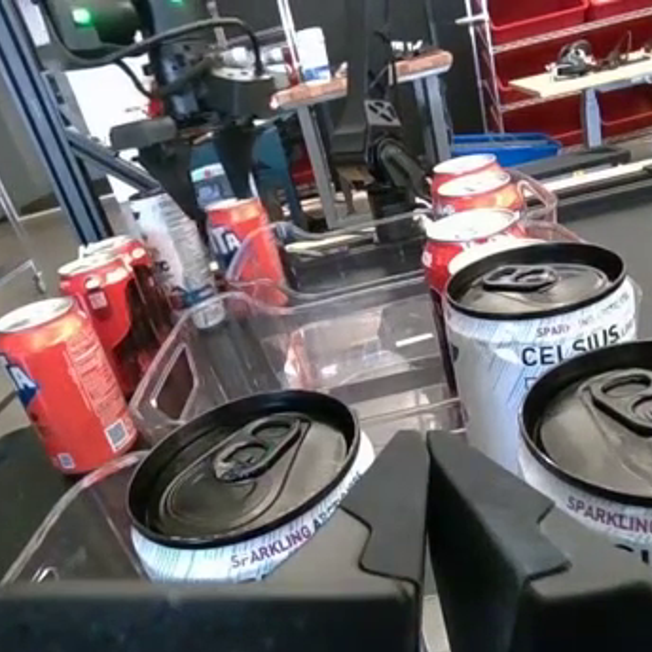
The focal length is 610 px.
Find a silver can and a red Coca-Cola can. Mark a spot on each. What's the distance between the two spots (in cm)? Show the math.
Silver can: pixel (543, 300), depth: about 17.5 cm
Red Coca-Cola can: pixel (101, 283), depth: about 52.7 cm
Difference across the image: about 28.3 cm
Depth difference = 52.7 - 17.5 = 35.2 cm
Straight-line distance = sqrt(difference across the image^2 + depth difference^2) = sqrt(28.3^2 + 35.2^2) = 45.2 cm
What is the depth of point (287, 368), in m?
0.470
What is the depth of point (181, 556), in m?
0.117
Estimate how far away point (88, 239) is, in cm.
75.5
